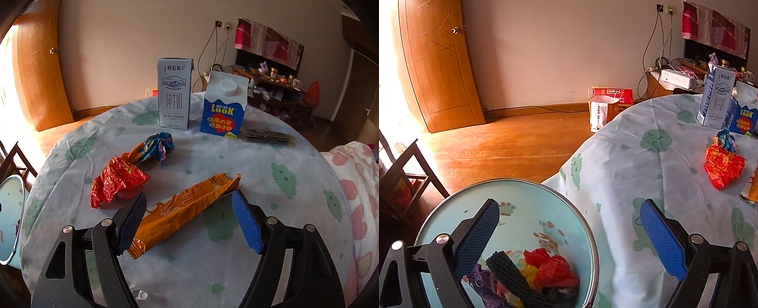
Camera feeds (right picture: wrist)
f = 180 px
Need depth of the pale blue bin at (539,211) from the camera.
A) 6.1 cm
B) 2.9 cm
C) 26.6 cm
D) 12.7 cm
C)
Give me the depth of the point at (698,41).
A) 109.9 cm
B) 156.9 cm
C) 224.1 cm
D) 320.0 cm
A)
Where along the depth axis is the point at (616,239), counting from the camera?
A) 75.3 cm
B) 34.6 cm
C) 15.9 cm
C)
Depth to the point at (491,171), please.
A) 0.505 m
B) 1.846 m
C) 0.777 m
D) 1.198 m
D)
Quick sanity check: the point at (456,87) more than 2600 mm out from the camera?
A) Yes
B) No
B)
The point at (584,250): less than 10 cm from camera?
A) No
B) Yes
A)
